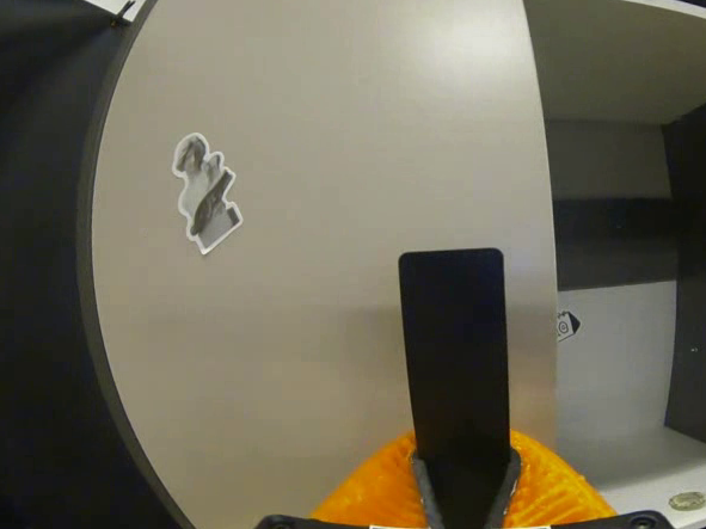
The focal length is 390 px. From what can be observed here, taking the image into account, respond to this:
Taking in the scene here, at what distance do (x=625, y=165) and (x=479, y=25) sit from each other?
32.6 centimetres

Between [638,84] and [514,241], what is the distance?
27.5cm

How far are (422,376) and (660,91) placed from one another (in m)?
0.37

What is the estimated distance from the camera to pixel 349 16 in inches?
6.35

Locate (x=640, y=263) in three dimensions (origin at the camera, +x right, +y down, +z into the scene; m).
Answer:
(0.330, -0.001, 0.351)

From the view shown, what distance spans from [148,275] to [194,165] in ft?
0.22

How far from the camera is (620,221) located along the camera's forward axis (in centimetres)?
35.5

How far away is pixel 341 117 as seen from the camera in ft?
0.53

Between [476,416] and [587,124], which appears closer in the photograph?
[476,416]

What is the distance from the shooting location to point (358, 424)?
0.17 m

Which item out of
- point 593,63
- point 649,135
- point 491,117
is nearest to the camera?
point 491,117

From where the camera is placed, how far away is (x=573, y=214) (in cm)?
36.9

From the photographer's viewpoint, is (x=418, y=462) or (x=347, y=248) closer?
(x=418, y=462)

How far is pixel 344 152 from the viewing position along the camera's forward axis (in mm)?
162

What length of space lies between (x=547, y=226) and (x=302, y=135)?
11.8 centimetres

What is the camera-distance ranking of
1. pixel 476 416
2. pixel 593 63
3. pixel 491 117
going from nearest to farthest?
pixel 476 416
pixel 491 117
pixel 593 63

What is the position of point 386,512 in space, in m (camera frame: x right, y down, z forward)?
(0.003, 0.076, 0.084)

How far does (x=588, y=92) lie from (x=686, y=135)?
13.9 cm

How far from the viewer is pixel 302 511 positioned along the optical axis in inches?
7.02

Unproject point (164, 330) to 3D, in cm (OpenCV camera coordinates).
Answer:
(-10.4, 3.8, 18.6)

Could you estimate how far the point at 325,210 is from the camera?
0.17 m

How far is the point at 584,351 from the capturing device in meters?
0.37

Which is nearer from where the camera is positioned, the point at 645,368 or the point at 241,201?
the point at 241,201
